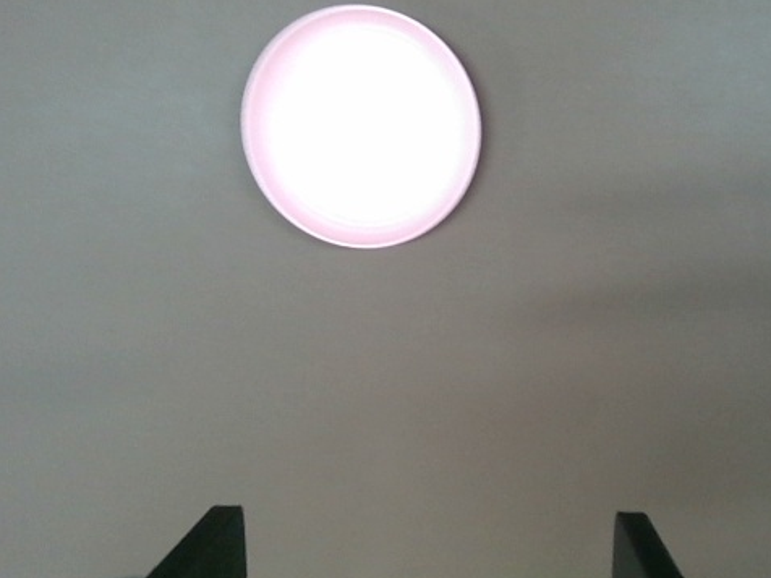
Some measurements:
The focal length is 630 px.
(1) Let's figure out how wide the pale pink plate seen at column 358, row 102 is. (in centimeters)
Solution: Close to 19.9 cm.
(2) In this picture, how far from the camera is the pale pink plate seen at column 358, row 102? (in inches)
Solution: It's about 21.1 in away.
